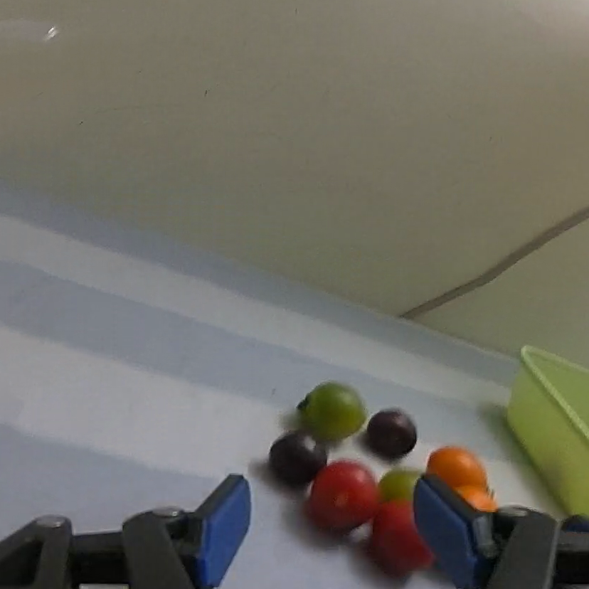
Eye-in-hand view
(1) What width must the gripper clear to close on the green fruit @ (333, 412)? In millimeters, please.
Solution: Best guess: 30 mm.
(2) How wide should I open the fingers to get around the small red tomato @ (341, 502)? In millimeters, please.
Solution: That'd be about 28 mm.
(3) Could you estimate how far the orange fruit @ (452, 464) is from the camera? In millimeters, please.
Solution: Maybe 264 mm.
(4) Which one is more in the foreground, the green fruit @ (333, 412) or the green basket?
Solution: The green fruit sits closer.
(5) Say the depth of the small red tomato @ (341, 502). In millimeters, please.
Solution: I'd estimate 201 mm.
